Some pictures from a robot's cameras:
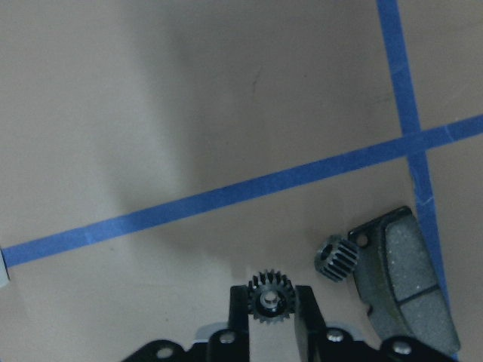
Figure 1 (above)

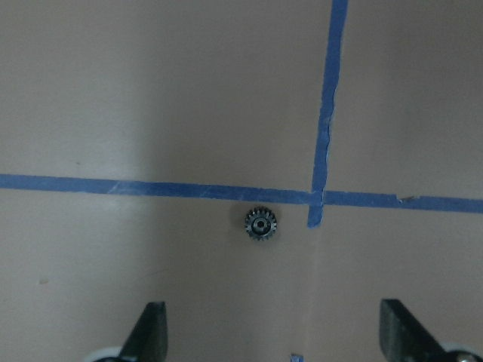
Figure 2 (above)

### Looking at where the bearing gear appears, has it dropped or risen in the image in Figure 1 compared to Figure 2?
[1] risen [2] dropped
2

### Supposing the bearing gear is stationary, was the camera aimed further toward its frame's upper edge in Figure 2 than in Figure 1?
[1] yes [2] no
2

